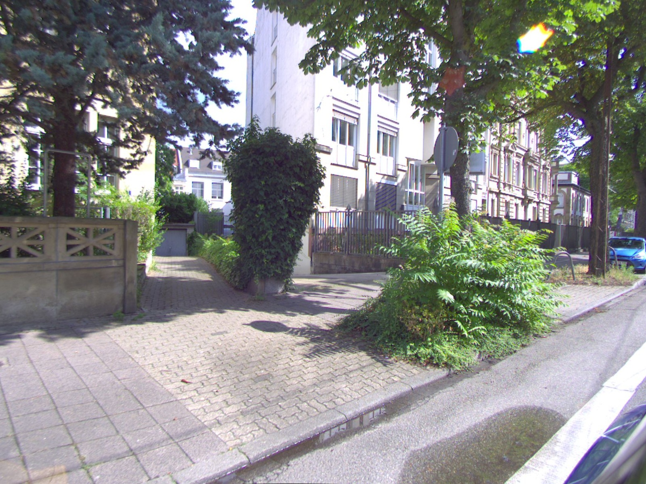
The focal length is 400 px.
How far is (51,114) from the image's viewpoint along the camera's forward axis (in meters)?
3.84

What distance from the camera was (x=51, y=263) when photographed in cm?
519

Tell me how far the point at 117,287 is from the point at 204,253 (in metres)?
10.8

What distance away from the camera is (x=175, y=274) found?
34.5 ft

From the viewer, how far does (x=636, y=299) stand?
10087 mm

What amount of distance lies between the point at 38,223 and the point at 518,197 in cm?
4108

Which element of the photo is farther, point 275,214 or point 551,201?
point 551,201

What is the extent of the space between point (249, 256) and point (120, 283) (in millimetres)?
2554

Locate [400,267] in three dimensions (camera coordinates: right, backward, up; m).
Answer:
(1.22, -6.45, -0.38)

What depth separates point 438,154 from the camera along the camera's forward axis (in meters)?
5.97

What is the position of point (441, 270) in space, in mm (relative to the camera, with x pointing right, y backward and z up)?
(1514, -5282, -355)

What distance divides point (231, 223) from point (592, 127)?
1278 centimetres

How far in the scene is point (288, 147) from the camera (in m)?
7.53

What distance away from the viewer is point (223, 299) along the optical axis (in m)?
7.25

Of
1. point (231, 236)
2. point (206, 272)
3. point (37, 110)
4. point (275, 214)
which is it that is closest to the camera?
point (37, 110)

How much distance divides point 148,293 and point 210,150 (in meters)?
2.95

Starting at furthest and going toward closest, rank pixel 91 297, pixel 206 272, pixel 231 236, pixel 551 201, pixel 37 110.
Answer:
pixel 551 201
pixel 206 272
pixel 231 236
pixel 91 297
pixel 37 110

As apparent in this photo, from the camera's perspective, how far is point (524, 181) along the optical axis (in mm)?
40746

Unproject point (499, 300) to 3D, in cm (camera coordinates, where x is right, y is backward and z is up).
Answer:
(233, -556, -75)

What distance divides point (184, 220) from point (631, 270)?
30.8m

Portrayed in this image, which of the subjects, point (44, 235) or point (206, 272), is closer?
point (44, 235)

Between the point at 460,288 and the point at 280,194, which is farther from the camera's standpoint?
the point at 280,194

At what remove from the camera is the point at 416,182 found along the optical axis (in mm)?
28123
